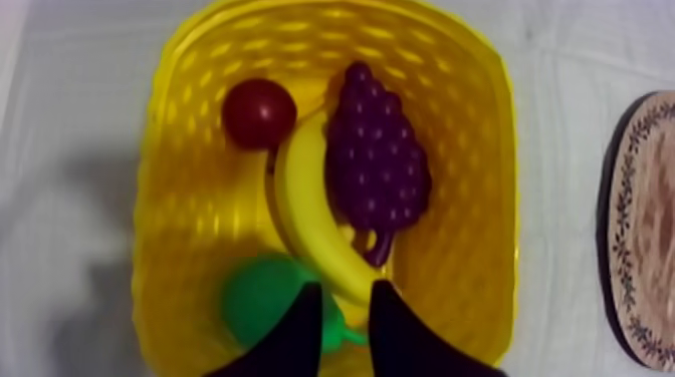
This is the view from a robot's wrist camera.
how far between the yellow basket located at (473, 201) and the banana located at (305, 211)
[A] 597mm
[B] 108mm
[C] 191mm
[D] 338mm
[B]
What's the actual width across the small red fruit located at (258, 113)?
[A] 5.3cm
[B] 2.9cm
[A]
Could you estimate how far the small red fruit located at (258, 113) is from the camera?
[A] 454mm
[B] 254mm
[B]
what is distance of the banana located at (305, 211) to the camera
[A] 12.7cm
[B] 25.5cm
[B]
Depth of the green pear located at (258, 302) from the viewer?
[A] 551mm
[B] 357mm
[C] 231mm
[C]
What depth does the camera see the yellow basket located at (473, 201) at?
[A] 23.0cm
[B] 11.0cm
[A]
